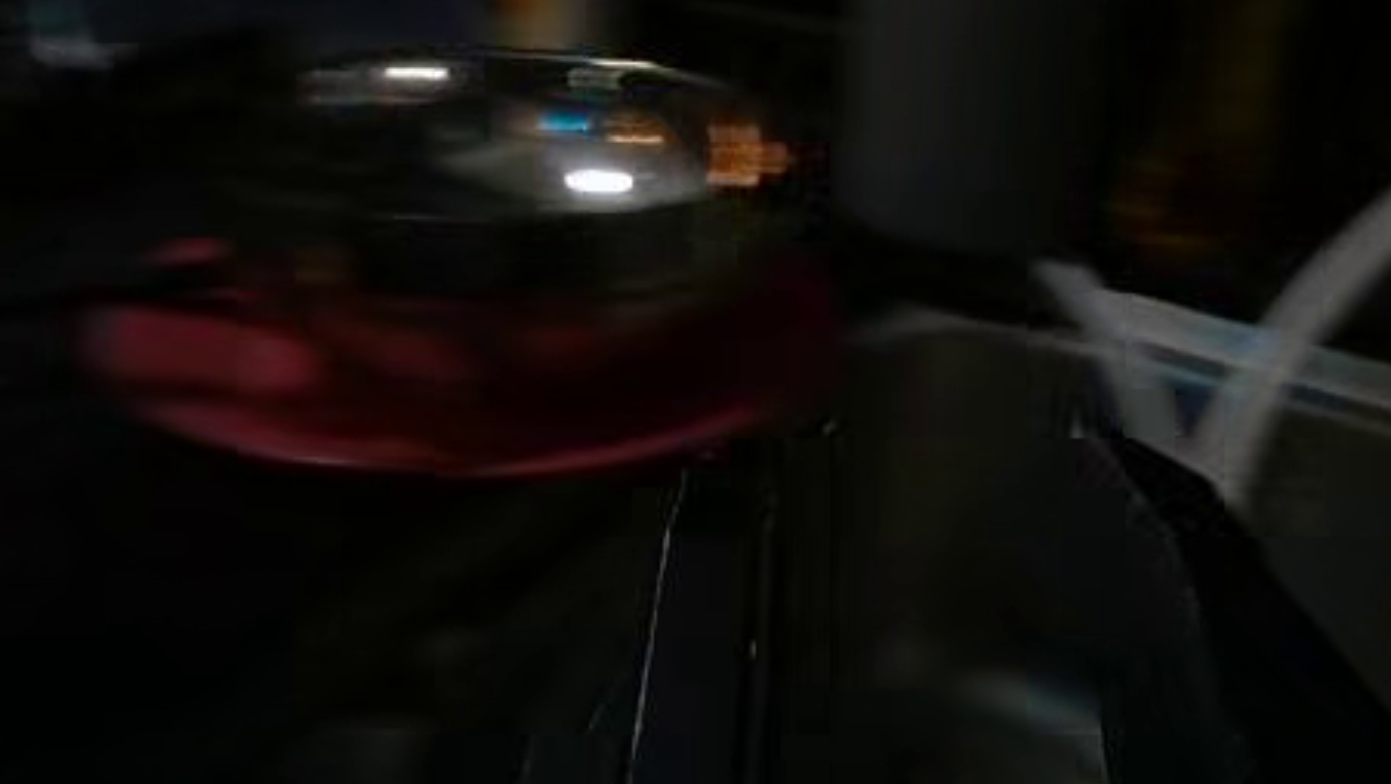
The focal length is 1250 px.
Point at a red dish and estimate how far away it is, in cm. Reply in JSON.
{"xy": [223, 375], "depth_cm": 30.7}
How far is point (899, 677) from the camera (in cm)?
50.9
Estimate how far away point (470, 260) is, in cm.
29.2
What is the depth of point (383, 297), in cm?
29.5
